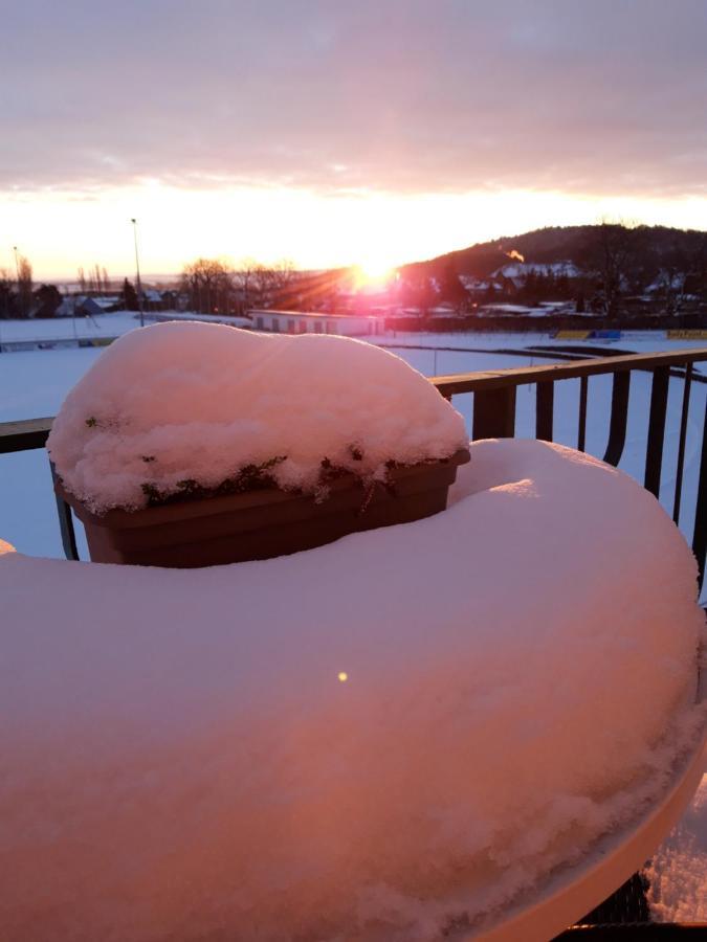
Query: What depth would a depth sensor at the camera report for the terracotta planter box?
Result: Maybe 30.7 inches.
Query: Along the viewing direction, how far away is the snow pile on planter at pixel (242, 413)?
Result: 30.7 inches, roughly.
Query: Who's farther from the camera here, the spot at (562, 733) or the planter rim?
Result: I think the planter rim.
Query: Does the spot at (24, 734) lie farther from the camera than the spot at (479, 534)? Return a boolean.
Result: False
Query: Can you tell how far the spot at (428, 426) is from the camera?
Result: 33.9 inches from the camera.
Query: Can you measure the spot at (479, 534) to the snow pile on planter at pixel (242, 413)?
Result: approx 10.2 inches
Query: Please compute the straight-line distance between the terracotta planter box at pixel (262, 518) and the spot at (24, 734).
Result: About 11.7 inches, straight-line.
